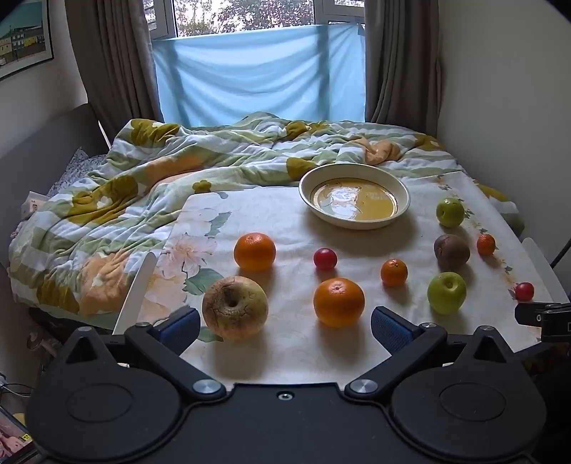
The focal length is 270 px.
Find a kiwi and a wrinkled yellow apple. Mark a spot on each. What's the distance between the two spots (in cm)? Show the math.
Kiwi: pixel (451, 251), depth ≈ 33.0 cm
Wrinkled yellow apple: pixel (235, 307), depth ≈ 26.8 cm
Offset across the image ≈ 29.6 cm
Depth offset = 33.0 - 26.8 = 6.2 cm
Distance = √(offset across the image² + depth offset²) = √(29.6² + 6.2²) = 30.2 cm
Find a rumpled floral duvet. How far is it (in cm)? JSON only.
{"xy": [142, 186], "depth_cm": 92.4}
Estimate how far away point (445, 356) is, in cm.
8.3
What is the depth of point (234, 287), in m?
0.276
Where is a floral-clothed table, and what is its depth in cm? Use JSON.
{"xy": [285, 342], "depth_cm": 29.0}
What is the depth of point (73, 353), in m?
0.066
